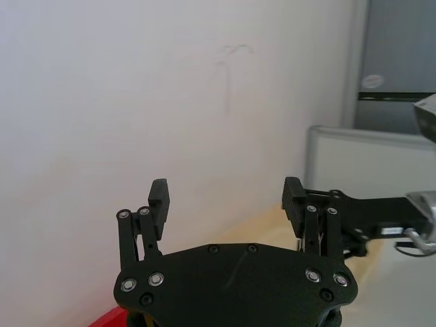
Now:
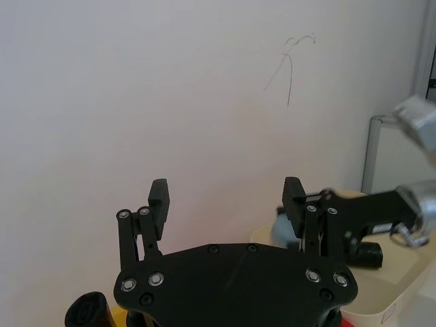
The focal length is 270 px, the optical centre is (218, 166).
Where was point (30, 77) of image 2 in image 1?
out of view
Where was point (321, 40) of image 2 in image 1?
[259, 50]
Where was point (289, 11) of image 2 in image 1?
[226, 18]
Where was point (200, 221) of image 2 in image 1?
hidden
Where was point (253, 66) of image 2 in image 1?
[188, 73]
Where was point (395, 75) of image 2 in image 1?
[329, 87]
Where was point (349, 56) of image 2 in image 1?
[287, 67]
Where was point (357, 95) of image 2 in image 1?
[296, 105]
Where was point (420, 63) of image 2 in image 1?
[350, 78]
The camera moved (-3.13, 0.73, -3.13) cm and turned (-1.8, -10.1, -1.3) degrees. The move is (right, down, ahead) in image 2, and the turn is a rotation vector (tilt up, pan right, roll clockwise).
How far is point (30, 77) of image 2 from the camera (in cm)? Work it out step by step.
Match in image 1: out of view, so can't triangulate
Estimated depth: about 32.1 cm
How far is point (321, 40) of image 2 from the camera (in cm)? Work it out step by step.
Match in image 1: (259, 50)
Lens distortion: small
Corrected for the turn = (259, 50) rotated by (1.8, 10.1, 1.3) degrees = (314, 36)
Disparity in x = 314 - 321 = -7 px, too small to triangulate
Estimated depth: about 61.7 cm
